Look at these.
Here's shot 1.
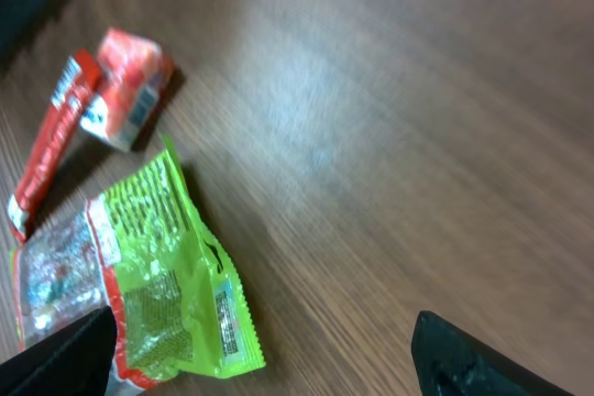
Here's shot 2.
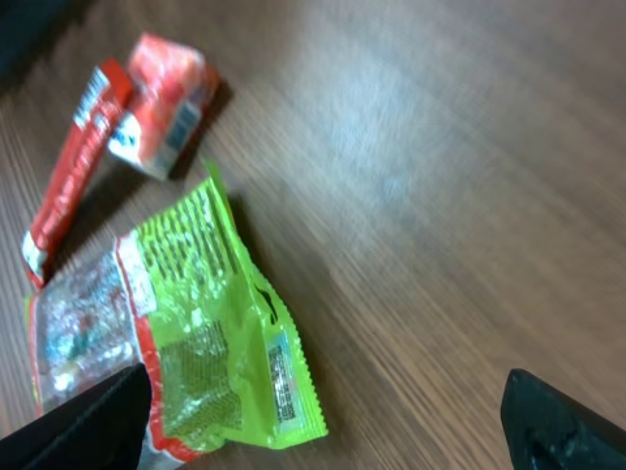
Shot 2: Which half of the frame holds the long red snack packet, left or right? left
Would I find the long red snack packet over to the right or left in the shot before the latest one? left
